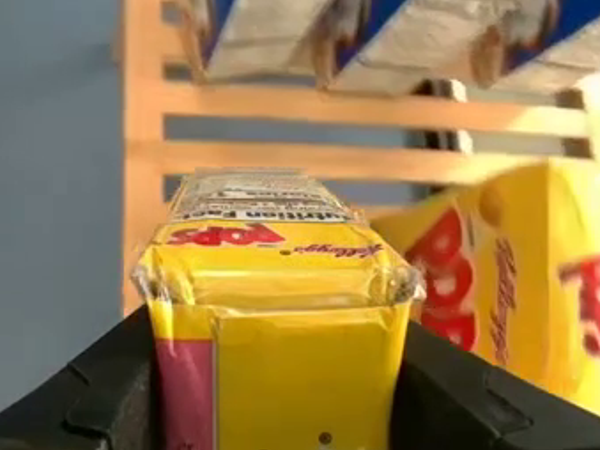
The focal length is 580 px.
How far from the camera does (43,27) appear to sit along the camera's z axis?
397 millimetres

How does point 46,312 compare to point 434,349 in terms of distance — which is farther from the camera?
point 46,312

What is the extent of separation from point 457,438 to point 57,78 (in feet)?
1.31

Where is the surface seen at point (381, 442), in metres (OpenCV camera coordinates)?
(0.011, 0.029, 0.080)

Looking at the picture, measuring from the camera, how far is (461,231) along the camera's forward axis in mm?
178

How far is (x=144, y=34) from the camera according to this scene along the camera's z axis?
247 mm

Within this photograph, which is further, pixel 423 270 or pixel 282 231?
pixel 423 270

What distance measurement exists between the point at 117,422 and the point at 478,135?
0.922ft

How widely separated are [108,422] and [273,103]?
21.5cm

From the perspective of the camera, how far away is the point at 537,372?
0.14m

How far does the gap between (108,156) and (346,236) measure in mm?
344

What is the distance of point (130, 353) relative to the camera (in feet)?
0.25

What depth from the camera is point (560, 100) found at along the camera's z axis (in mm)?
325

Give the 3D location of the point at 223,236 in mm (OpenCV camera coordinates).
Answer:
(-11, 2, 85)

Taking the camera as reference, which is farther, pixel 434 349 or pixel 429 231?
pixel 429 231

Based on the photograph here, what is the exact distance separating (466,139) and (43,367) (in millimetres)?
291

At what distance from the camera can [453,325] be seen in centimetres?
17.4

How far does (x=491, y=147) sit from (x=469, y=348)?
173 mm

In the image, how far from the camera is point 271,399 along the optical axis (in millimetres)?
76

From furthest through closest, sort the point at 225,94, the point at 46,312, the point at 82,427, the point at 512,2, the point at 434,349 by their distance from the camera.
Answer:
the point at 46,312 → the point at 225,94 → the point at 512,2 → the point at 434,349 → the point at 82,427

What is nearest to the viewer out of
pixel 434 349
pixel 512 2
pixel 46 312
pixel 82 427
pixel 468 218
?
pixel 82 427

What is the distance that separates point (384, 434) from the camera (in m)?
0.08

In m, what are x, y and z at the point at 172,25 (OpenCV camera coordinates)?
(-0.057, -0.089, 0.252)
